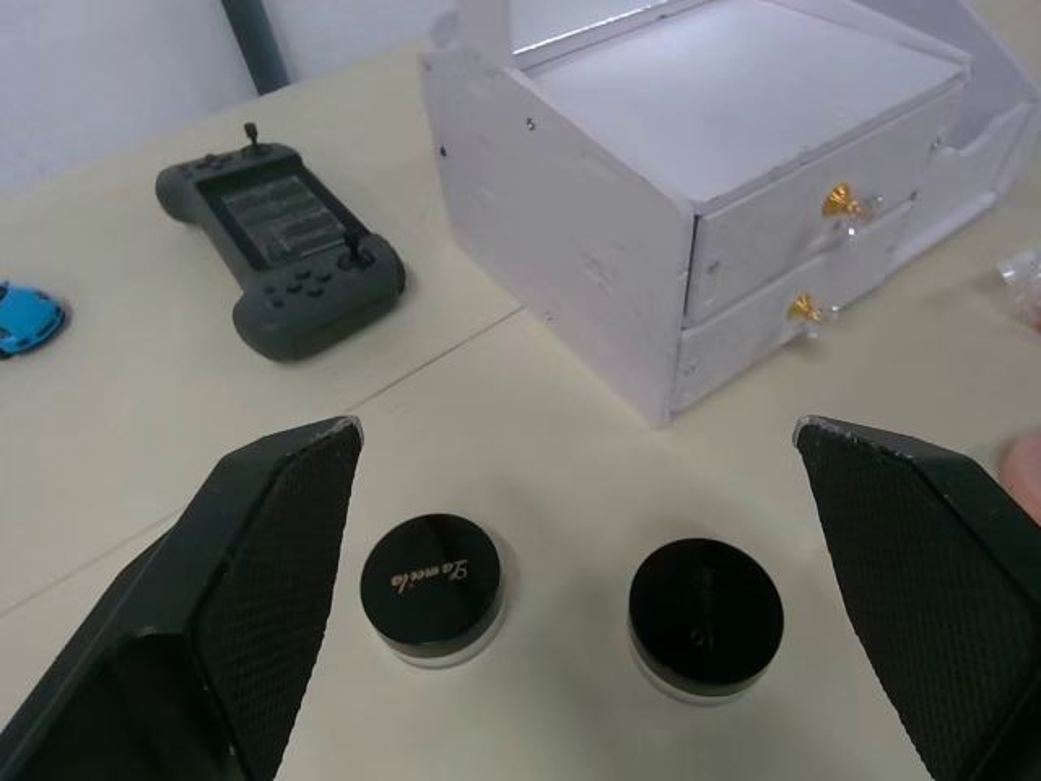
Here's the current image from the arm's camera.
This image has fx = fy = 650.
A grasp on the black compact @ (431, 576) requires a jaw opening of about 2.1 inches.
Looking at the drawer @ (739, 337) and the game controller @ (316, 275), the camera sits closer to the drawer.
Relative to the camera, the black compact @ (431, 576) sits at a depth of 9.5 inches.
